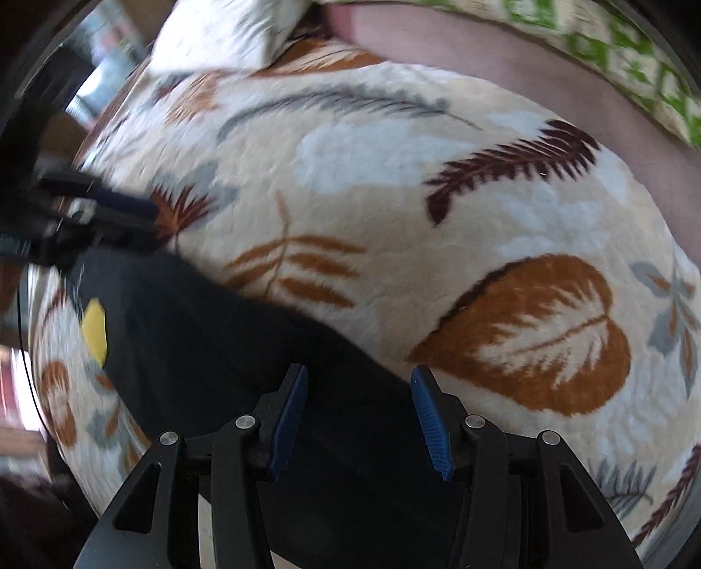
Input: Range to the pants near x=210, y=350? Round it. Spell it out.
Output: Fifteen centimetres
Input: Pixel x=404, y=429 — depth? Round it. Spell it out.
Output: Thirteen centimetres
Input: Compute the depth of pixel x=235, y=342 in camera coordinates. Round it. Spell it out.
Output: Fifteen centimetres
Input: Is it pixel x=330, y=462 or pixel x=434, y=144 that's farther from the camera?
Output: Pixel x=434, y=144
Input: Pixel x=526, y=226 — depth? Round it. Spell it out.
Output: Fifteen centimetres
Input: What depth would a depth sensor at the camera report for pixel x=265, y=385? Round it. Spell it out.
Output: Fourteen centimetres
